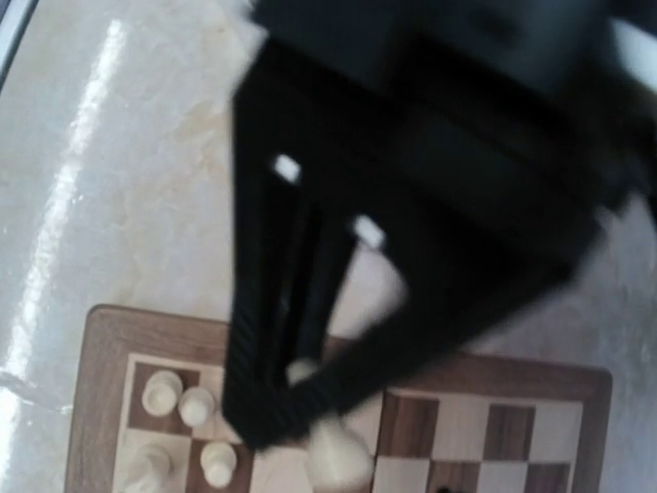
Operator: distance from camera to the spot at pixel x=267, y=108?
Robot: The range from the camera to the spot at pixel x=267, y=108 is 8.9 centimeters.
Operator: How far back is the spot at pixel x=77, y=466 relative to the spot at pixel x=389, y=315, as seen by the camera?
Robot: Measured from the camera, the spot at pixel x=77, y=466 sits behind the spot at pixel x=389, y=315 by 13.1 centimeters.
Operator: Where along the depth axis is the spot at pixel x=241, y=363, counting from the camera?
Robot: The camera sees the spot at pixel x=241, y=363 at a depth of 11.2 centimeters.
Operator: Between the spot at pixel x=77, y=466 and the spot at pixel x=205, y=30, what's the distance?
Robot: The distance from the spot at pixel x=77, y=466 to the spot at pixel x=205, y=30 is 23.5 centimeters.
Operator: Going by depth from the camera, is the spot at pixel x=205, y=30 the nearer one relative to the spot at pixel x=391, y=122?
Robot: Nope.
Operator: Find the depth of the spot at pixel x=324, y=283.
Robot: The spot at pixel x=324, y=283 appears at a camera distance of 12.8 centimeters.
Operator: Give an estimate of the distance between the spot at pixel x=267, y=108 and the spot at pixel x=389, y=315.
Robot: The segment joining the spot at pixel x=267, y=108 and the spot at pixel x=389, y=315 has a length of 4.1 centimeters.
